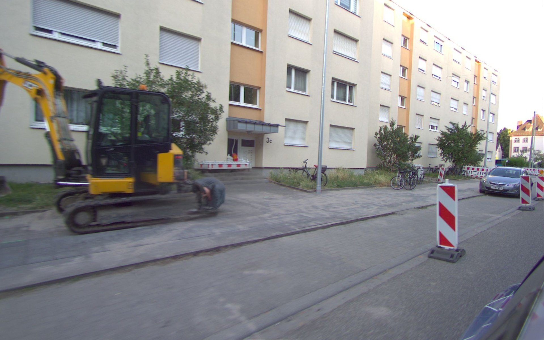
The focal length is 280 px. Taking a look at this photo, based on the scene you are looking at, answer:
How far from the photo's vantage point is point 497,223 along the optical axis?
7.43 metres

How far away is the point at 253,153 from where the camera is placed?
14626 millimetres

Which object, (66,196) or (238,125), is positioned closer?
(66,196)

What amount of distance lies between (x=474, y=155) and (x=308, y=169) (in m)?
28.6

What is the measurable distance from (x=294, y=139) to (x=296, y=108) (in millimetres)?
1614

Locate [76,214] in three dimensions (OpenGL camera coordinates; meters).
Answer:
(-3.29, -0.79, -4.82)

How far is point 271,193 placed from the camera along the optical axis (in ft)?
35.2

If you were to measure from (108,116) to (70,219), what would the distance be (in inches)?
72.1

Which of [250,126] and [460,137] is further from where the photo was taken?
[460,137]

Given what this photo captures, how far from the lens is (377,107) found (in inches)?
946

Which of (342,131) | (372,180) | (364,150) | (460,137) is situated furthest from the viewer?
(460,137)

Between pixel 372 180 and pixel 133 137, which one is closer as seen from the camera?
pixel 133 137

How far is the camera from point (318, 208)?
26.7 ft

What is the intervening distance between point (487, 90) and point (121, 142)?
49.1m

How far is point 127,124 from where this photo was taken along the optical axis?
534 cm

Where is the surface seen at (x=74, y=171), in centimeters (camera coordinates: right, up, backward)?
(-378, -9, -549)

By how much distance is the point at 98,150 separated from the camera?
5031 millimetres

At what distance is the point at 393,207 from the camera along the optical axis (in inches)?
345

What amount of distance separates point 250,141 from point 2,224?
10.9 metres

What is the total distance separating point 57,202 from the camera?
5857mm

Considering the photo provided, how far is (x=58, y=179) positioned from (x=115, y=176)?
118 centimetres

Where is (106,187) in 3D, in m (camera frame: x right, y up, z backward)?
(-2.96, -0.36, -5.16)

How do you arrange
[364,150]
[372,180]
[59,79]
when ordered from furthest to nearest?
[364,150], [372,180], [59,79]
